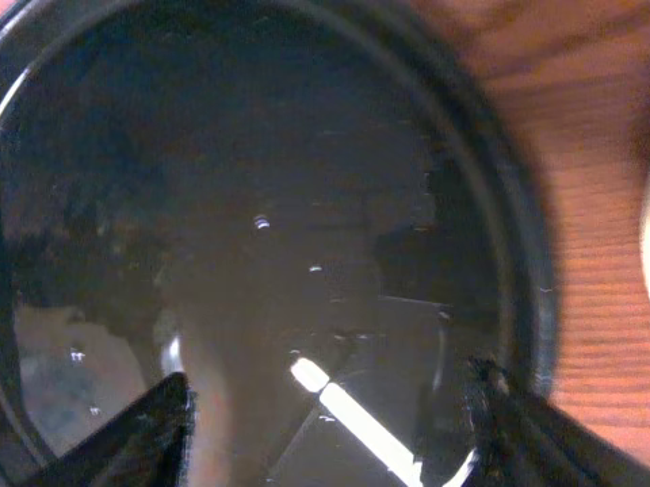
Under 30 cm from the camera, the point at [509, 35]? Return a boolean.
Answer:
true
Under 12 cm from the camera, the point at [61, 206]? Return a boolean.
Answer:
false
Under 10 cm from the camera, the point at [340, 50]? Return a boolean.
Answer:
false
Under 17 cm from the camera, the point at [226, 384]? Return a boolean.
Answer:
false
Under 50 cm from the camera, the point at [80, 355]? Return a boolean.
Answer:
true
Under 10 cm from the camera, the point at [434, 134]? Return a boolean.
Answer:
false
